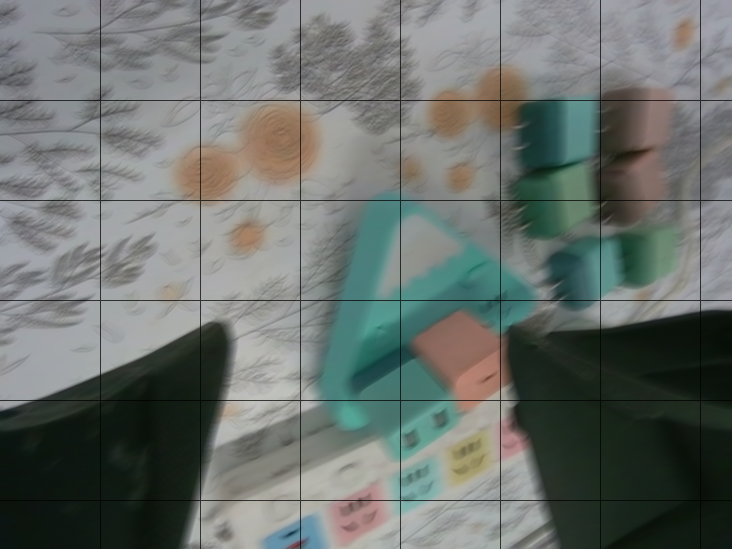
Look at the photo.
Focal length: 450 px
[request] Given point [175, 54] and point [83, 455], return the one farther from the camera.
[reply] point [175, 54]
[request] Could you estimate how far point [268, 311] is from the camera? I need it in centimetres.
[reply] 25.7
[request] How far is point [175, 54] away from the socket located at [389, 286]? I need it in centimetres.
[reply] 15.2
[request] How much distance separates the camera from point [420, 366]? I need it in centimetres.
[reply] 23.4
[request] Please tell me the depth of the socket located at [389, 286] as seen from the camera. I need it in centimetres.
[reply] 23.3
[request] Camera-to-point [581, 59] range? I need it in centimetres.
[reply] 30.5
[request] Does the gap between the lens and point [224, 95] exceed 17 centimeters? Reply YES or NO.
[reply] YES
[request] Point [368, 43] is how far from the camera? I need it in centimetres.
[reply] 24.4
